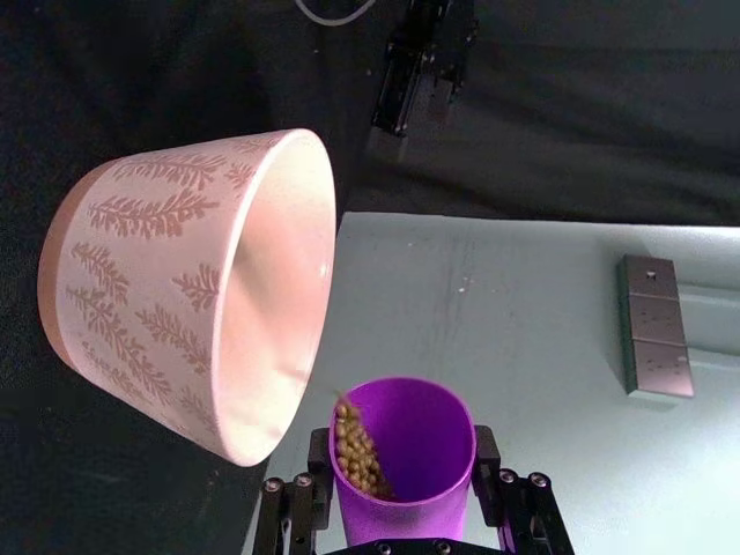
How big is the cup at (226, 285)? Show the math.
True span ≈ 13.5 cm
Endpoints: (45, 240), (325, 311)
Span in pixels = sqrt((325 - 45)^2 + (311 - 240)^2) = 289 px
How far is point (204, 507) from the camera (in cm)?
32.1
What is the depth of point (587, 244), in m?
0.91
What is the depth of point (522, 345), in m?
0.81
